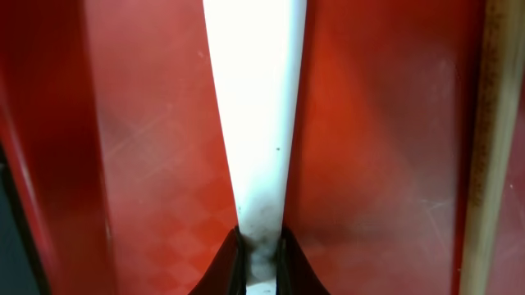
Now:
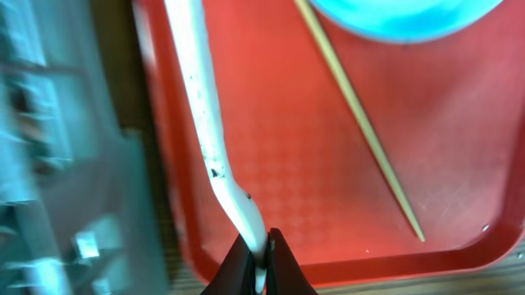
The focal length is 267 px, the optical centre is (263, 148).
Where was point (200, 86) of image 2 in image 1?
moved
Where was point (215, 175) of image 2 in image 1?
moved
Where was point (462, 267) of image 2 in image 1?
out of view
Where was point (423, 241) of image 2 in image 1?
out of view
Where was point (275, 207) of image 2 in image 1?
out of view
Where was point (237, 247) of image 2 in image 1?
on the gripper
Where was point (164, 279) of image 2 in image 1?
out of view
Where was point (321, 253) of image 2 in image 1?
out of view
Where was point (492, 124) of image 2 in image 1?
out of view
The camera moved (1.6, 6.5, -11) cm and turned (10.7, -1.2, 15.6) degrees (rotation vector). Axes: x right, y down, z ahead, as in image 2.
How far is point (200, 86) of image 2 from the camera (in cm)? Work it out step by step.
Same point in image 1: it moved, so can't triangulate
Depth by eye ≈ 6.4 cm
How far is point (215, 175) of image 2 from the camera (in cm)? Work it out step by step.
Same point in image 1: it moved, so can't triangulate
Depth by eye ≈ 7.6 cm
